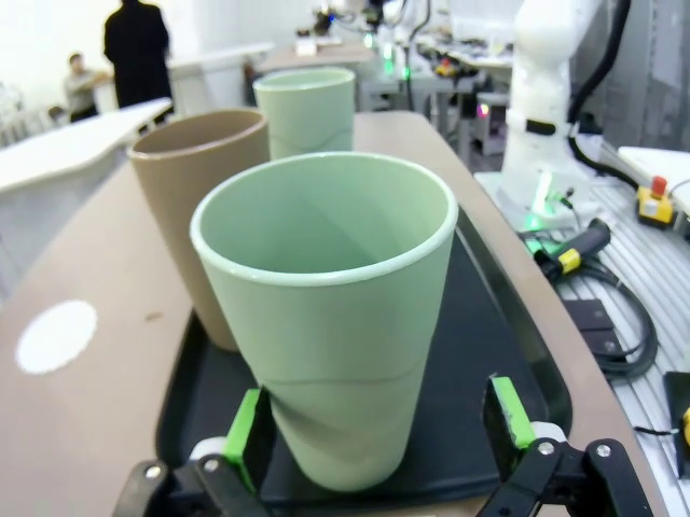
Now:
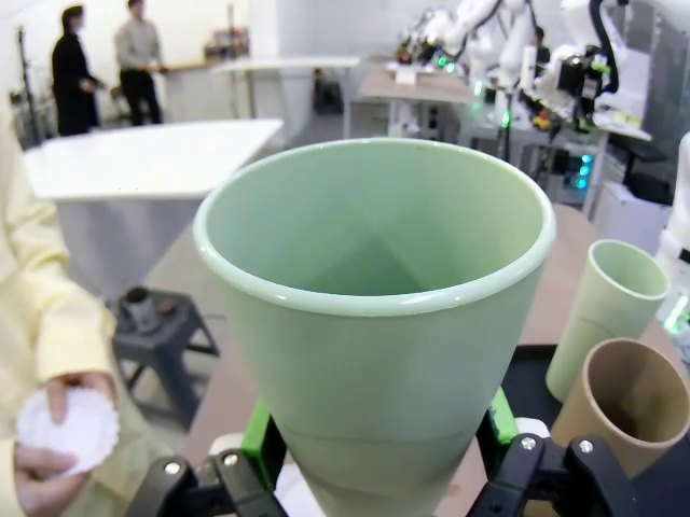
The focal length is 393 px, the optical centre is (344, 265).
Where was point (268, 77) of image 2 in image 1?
[191, 73]
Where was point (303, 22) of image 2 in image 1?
[224, 17]
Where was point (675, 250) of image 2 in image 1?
[521, 124]
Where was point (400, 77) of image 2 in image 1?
[300, 49]
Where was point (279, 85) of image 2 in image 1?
[203, 79]
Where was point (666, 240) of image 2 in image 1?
[512, 119]
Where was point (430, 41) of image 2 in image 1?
[324, 11]
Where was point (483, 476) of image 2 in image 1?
[190, 304]
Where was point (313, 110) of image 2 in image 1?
[245, 102]
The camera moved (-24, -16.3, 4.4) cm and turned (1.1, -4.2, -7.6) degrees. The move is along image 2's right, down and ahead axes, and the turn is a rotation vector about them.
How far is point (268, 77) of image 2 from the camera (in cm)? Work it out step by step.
Match in image 1: (191, 73)
Lens distortion: too large to triangulate
Estimated depth ~ 321.7 cm
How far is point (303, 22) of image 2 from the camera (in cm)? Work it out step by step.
Match in image 1: (224, 17)
Lens distortion: too large to triangulate
Estimated depth ~ 363.8 cm
